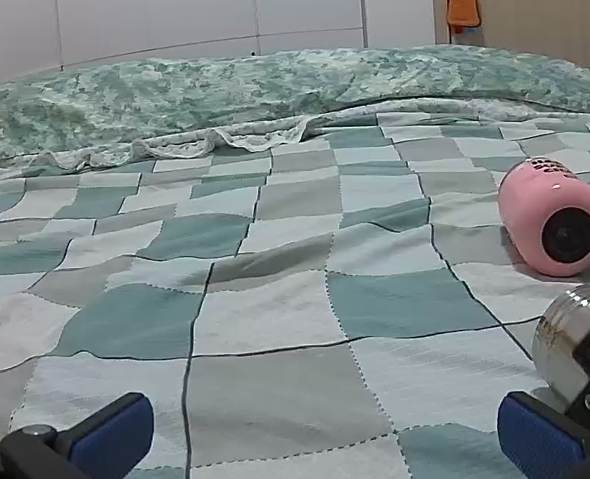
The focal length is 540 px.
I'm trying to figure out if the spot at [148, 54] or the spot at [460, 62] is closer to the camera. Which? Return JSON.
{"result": "spot at [460, 62]"}

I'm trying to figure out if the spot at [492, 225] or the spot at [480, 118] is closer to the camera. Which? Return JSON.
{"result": "spot at [492, 225]"}

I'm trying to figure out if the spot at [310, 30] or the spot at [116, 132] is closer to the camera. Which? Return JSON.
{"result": "spot at [116, 132]"}

